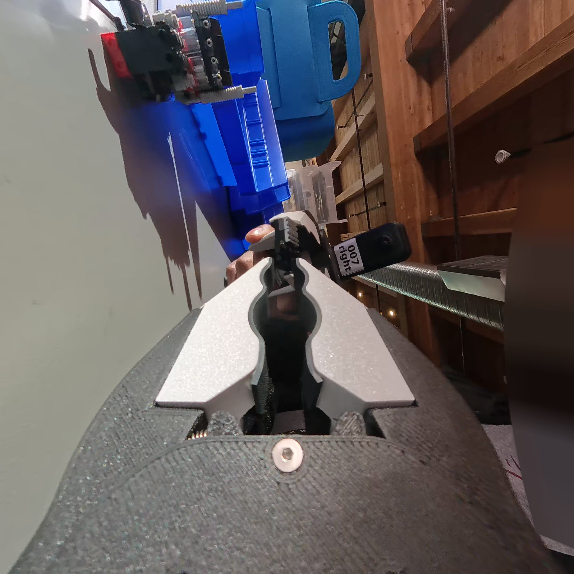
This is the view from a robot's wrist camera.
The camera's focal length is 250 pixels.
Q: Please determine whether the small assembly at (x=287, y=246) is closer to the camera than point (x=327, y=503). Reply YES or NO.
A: NO
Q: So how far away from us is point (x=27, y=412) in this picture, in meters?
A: Depth: 0.058 meters.
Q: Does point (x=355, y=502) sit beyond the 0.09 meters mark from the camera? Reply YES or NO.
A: NO
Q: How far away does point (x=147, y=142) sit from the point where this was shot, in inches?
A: Its depth is about 5.8 inches.
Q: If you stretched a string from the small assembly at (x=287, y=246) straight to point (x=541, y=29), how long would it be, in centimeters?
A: 359.2 centimeters
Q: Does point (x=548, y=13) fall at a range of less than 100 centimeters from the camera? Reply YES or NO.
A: NO
